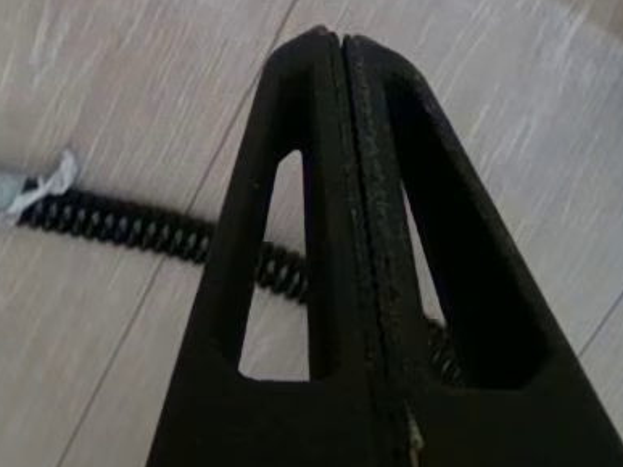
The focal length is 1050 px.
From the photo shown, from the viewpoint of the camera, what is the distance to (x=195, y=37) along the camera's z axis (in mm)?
404

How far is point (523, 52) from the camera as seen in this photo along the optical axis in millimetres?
418

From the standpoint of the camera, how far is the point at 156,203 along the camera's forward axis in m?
0.439

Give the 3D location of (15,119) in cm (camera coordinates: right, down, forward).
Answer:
(-12.2, -4.7, 41.5)

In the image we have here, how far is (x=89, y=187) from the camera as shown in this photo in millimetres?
432

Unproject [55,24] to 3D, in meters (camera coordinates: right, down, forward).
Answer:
(-0.102, -0.082, 0.397)

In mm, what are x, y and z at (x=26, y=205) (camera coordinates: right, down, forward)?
(-117, -12, 417)

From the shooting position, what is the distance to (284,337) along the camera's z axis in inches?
18.58

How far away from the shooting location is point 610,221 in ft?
1.507

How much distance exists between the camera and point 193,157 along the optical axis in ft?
1.409

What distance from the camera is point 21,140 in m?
0.420

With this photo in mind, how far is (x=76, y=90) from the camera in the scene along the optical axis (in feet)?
1.348
